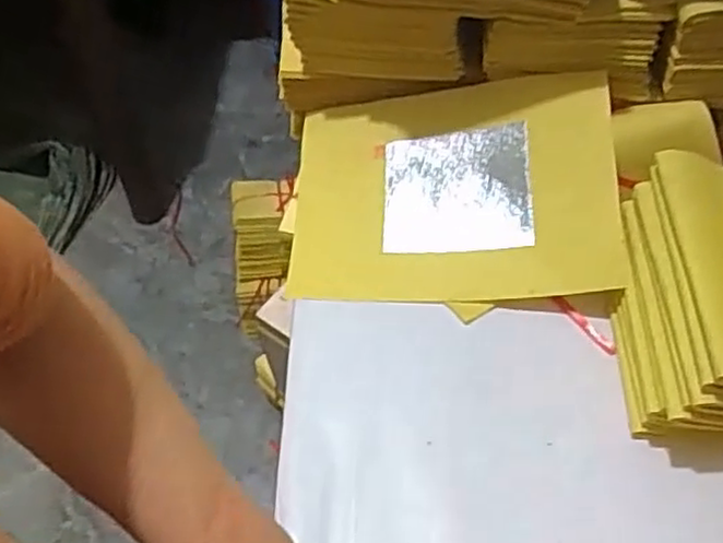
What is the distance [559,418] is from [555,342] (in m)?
0.05

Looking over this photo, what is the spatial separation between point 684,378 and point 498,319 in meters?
0.14

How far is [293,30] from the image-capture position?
546 mm

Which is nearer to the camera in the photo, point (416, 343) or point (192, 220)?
point (416, 343)

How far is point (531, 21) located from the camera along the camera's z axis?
0.51 meters

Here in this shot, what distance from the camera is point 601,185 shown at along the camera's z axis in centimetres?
51.7

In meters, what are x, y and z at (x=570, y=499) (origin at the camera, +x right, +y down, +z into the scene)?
(0.124, 0.135, 0.453)

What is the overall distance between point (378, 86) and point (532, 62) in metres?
0.12

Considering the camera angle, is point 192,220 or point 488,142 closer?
point 488,142

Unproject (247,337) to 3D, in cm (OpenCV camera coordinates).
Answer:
(-23.0, 13.2, 157.7)

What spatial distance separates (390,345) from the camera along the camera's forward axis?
503 mm

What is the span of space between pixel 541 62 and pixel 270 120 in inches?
60.92

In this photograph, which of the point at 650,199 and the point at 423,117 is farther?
the point at 423,117

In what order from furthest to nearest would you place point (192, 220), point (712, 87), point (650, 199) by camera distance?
point (192, 220) > point (712, 87) > point (650, 199)

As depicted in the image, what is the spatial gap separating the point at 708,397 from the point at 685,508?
0.09 meters

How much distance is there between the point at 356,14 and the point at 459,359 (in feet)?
0.79

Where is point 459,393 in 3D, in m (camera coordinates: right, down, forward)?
(0.062, 0.077, 0.484)

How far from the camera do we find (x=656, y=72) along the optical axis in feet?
1.79

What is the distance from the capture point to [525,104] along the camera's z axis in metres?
0.55

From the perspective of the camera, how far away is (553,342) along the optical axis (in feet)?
1.66

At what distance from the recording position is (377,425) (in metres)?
0.47

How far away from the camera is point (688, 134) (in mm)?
544

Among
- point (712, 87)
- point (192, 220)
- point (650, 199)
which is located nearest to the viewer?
point (650, 199)
